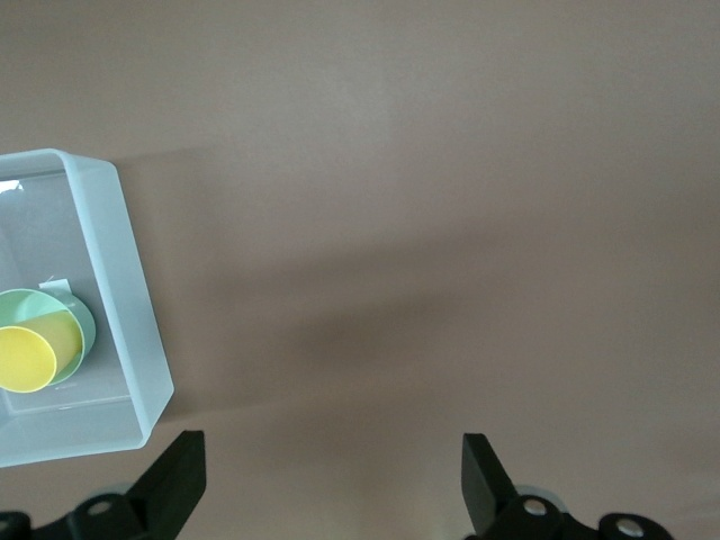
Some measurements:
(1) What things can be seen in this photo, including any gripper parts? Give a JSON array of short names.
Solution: ["pale plastic bin", "yellow cup", "light green cup", "black gripper fingers", "brownish tabletop"]
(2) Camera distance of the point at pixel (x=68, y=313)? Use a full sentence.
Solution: From the viewpoint of this photo, the point at pixel (x=68, y=313) is 514 millimeters away.
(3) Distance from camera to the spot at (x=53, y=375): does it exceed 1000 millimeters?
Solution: no
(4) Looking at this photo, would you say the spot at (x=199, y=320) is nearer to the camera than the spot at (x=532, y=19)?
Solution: no
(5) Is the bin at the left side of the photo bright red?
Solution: No, the bin is a pale bluish white.
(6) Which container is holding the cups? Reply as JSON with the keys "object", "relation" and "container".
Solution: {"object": "cups", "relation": "in", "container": "pale plastic bin"}
